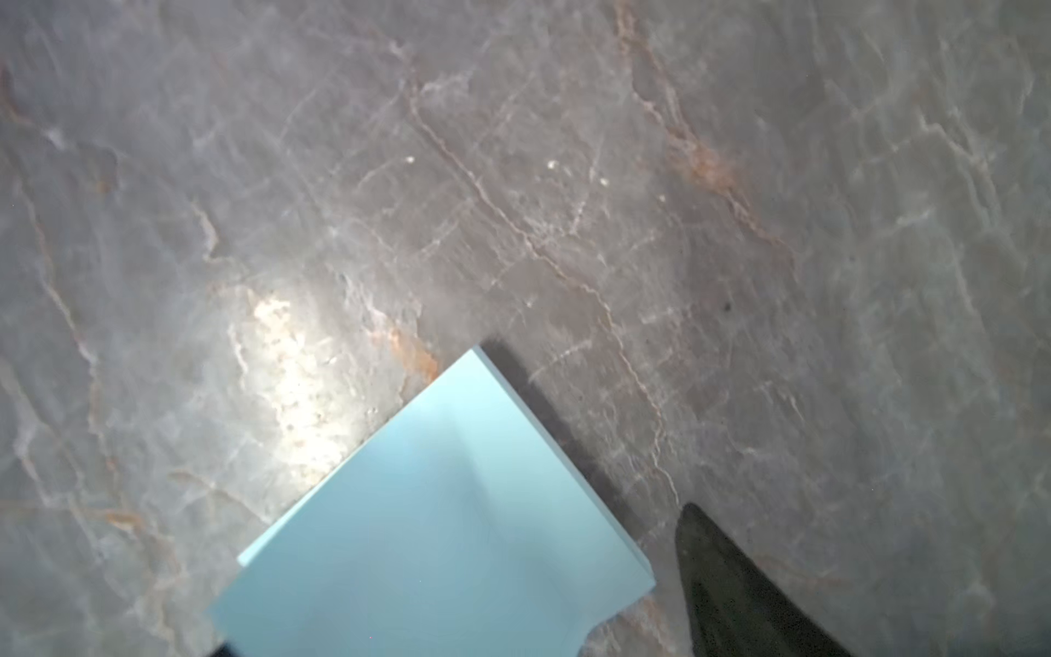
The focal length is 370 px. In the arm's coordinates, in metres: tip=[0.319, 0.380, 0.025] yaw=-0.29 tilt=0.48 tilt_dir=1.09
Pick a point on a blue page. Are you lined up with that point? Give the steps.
Blue page: pixel (392, 548)
Going straight down, the gripper lands at: (526, 506)
Error right in the picture ≈ -0.035 m
Error up in the picture ≈ -0.003 m
Picture right, in the arm's axes = (cos(yaw), sin(yaw)) = (cos(-0.29), sin(-0.29)) = (0.958, -0.286)
Picture up, in the arm's axes = (-sin(yaw), cos(yaw)) = (0.286, 0.958)
Move = error right × picture right + error up × picture up = -0.035 × (0.958, -0.286) + (-0.003) × (0.286, 0.958) = (-0.034, 0.007) m
New position = tip + move = (0.319, 0.380) + (-0.034, 0.007) = (0.285, 0.387) m
Distance to move = √((-0.034)² + 0.007²) = 0.035 m
Lined up (within 0.02 m)? 0.035 ≥ 0.02, so no
